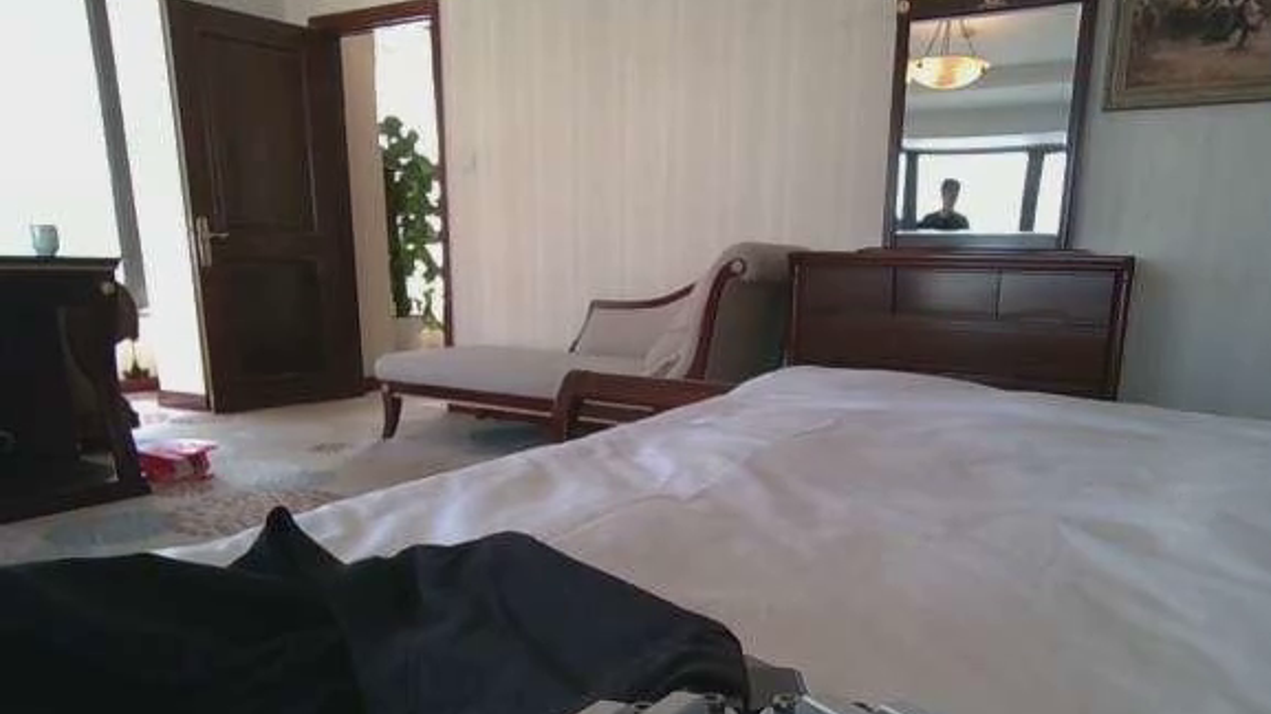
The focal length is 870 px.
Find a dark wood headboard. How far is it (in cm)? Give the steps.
Location: (1001, 318)
Edges: (794, 293), (1125, 328)
Size in pixels = √((1125 - 794)² + (328 - 293)²) = 333 px
True size ≈ 112.7 cm
Distance = focal length · true size / size in pixels = 870 · 112.7 / 333 = 294.4 cm
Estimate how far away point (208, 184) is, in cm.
422.8
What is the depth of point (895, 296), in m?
3.053
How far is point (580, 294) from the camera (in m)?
4.238
